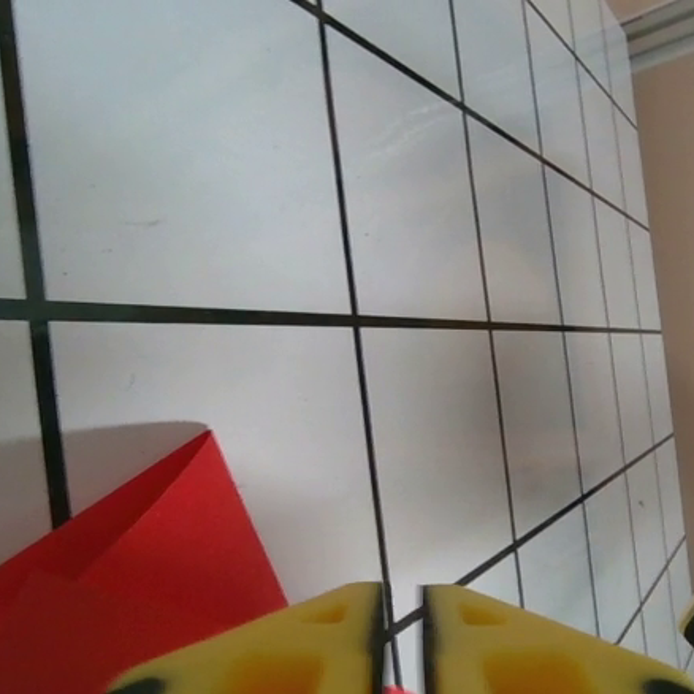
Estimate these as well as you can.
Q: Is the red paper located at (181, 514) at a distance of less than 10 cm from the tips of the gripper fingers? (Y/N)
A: Y
